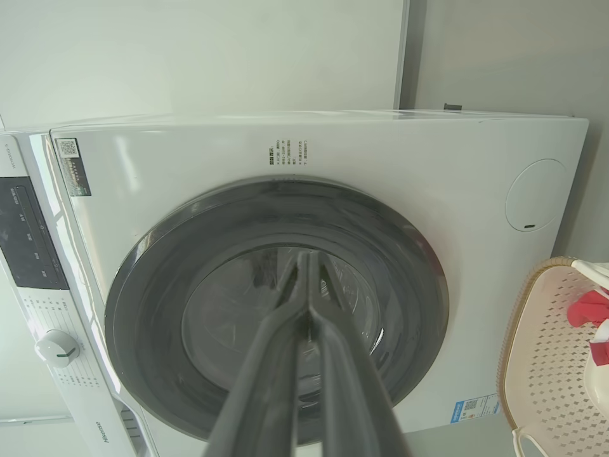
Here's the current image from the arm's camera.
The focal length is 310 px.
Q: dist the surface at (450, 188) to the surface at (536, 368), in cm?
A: 31.4
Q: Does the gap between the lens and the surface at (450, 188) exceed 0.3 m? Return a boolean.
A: True
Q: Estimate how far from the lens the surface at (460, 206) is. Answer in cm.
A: 44.4
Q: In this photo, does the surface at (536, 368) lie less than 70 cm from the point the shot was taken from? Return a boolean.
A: True
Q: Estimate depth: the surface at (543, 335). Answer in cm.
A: 42.5
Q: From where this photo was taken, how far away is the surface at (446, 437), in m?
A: 0.893
